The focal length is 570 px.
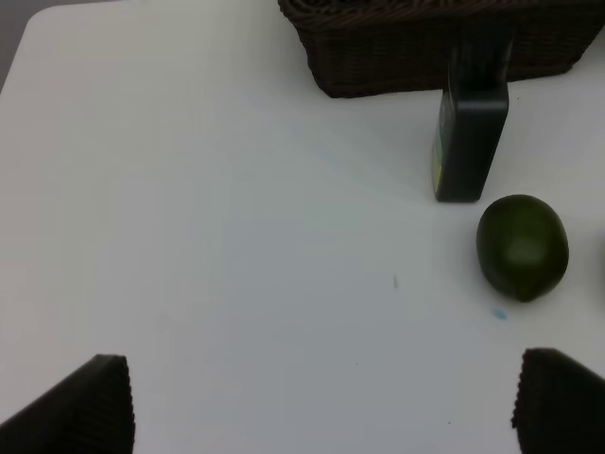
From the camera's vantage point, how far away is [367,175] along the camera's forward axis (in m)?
0.466

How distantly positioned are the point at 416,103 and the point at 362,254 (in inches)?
6.59

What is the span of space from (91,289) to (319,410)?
0.608 ft

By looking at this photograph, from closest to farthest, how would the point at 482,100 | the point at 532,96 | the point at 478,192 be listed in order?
the point at 482,100 → the point at 478,192 → the point at 532,96

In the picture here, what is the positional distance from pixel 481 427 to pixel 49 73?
0.485 m

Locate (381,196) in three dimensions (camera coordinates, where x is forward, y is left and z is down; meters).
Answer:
(0.453, -0.058, -0.027)

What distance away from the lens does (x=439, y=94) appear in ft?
1.693

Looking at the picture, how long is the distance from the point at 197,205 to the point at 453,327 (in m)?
0.215

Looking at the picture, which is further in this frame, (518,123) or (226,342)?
(518,123)

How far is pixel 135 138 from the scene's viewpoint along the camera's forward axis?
49.8 cm

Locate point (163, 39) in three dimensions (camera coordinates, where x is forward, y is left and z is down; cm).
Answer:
(57.5, 14.4, -19.0)

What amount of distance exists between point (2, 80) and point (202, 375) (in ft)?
1.216

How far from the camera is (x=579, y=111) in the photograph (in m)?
0.497

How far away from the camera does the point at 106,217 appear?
45.1 centimetres

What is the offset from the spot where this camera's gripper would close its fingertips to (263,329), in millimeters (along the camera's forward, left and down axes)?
(267, 34, 37)

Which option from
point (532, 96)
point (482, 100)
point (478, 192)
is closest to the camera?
point (482, 100)

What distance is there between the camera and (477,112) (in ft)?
1.207

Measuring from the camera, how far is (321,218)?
1.453 ft

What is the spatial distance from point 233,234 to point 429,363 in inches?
6.77

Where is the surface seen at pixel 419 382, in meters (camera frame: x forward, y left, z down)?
(0.366, -0.071, 0.097)

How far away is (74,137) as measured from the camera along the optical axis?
1.643 feet

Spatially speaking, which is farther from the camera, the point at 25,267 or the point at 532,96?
the point at 532,96

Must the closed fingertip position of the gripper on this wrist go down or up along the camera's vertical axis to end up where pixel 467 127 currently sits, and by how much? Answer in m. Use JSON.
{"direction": "up", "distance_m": 0.098}

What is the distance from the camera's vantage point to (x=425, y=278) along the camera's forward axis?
1.342ft

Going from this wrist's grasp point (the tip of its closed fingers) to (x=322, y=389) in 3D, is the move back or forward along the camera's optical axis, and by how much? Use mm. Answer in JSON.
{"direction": "forward", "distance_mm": 242}

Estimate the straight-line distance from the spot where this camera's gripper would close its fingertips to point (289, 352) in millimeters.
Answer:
263
